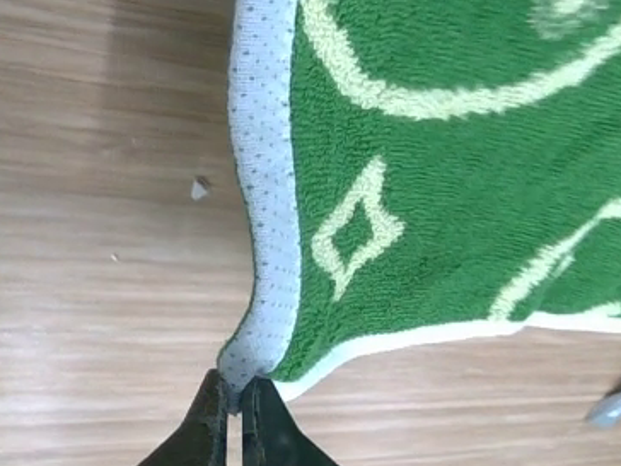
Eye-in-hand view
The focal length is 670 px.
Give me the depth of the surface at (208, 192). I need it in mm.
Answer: 166
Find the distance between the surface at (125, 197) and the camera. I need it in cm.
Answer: 15.8
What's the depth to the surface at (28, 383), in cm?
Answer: 17.9
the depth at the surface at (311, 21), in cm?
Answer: 15.0
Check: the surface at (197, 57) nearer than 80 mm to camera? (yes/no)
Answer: No.
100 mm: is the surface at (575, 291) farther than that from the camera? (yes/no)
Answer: Yes.
